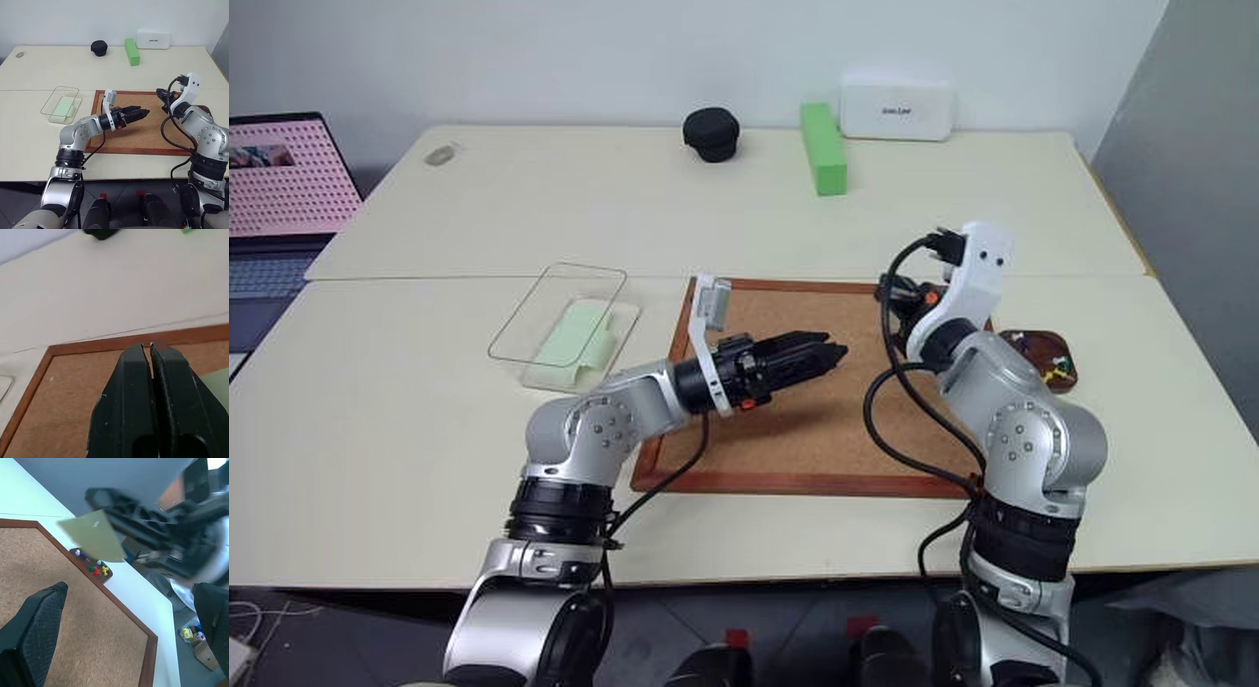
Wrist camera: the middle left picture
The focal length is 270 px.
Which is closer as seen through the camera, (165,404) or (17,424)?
(165,404)

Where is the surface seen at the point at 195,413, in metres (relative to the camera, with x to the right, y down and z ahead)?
(0.019, 0.016, 0.063)

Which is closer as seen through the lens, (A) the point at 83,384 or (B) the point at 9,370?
(A) the point at 83,384

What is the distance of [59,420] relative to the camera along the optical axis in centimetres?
27.8

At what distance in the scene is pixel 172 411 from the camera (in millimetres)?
64

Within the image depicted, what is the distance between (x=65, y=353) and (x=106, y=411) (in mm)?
285

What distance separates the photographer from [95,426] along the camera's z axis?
0.065 metres

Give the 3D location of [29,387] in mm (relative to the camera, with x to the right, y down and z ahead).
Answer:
(-104, 54, 337)

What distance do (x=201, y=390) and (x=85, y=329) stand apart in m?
0.308

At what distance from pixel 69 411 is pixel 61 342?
126 millimetres

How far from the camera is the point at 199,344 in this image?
9.62 inches

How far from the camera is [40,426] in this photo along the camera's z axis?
0.288m

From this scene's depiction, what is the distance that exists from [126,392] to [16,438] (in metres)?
0.267

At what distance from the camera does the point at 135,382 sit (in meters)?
0.070

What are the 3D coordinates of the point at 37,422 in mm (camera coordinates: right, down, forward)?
(-82, 84, 294)

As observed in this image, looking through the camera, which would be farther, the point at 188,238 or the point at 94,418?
the point at 188,238

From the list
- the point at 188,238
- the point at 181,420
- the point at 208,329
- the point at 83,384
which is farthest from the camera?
the point at 188,238

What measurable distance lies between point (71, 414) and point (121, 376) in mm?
215

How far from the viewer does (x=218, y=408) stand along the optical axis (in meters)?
0.066

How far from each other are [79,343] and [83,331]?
3.2cm

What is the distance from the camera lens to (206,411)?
0.065m

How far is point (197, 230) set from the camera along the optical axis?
14.85 inches

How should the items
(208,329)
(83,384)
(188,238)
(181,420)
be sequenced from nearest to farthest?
(181,420) → (208,329) → (83,384) → (188,238)
